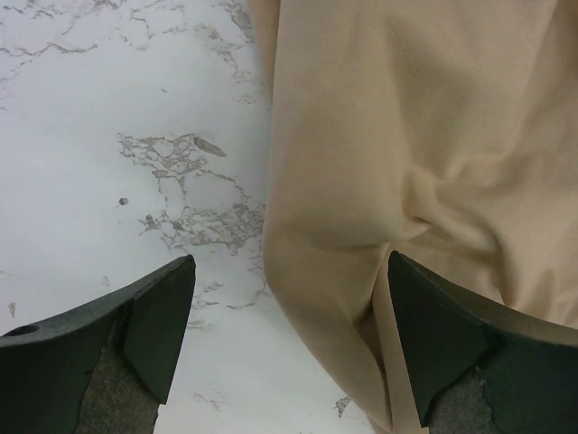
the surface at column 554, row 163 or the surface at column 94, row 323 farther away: the surface at column 554, row 163
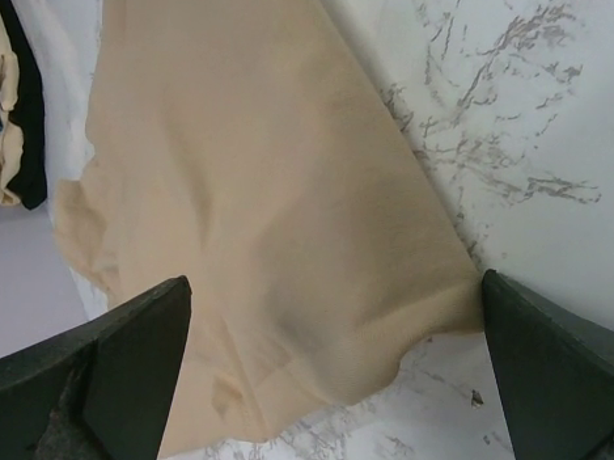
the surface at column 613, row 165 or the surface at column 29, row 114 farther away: the surface at column 29, row 114
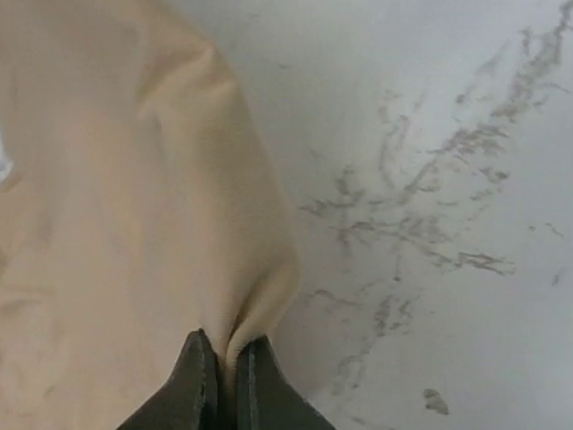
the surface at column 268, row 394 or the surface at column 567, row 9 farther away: the surface at column 567, row 9
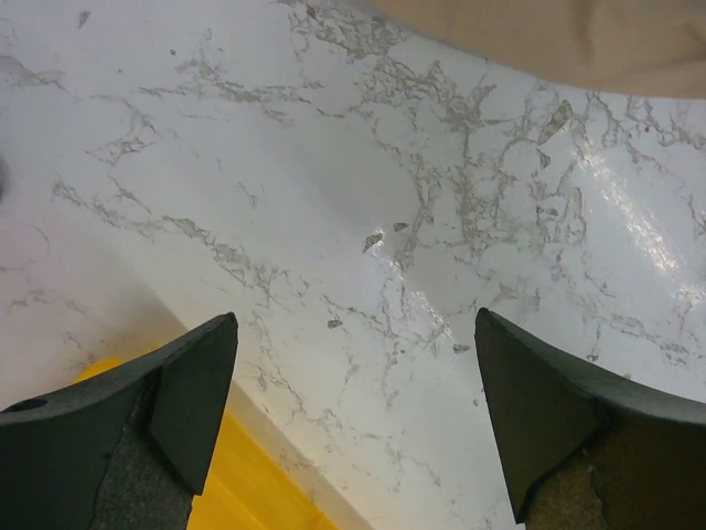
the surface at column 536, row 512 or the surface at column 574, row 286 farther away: the surface at column 574, row 286
